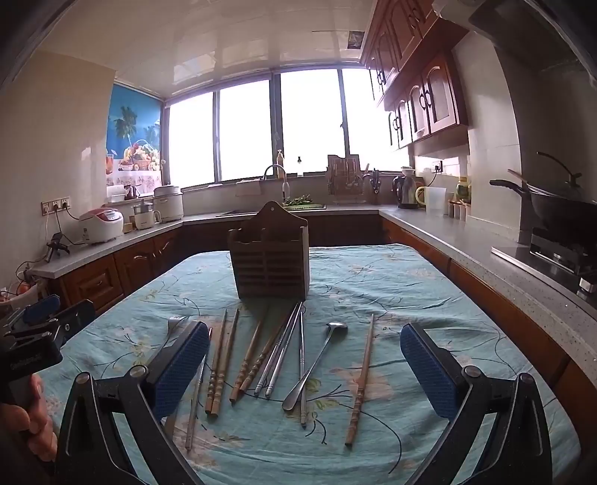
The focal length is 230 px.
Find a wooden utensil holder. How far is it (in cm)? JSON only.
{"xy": [270, 246], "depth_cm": 42.1}
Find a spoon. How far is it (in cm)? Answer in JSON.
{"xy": [291, 400], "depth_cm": 21.2}
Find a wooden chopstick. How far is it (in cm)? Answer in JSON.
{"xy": [359, 398], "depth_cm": 20.6}
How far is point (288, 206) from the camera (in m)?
1.64
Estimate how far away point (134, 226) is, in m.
1.46
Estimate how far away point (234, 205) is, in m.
2.08
